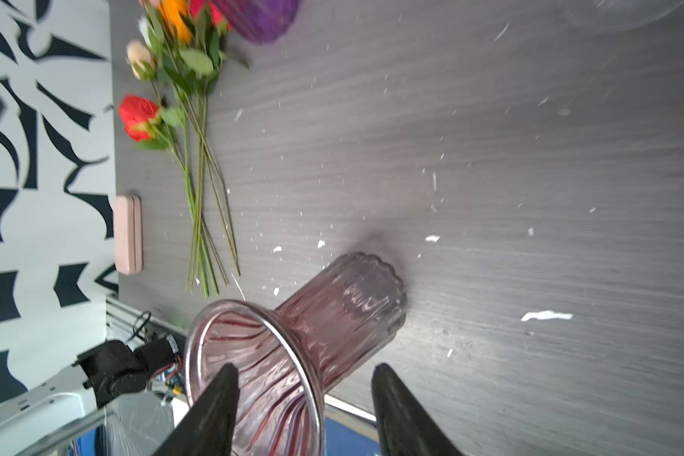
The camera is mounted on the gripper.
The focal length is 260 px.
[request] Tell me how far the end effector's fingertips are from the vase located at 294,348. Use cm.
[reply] 3.5 centimetres
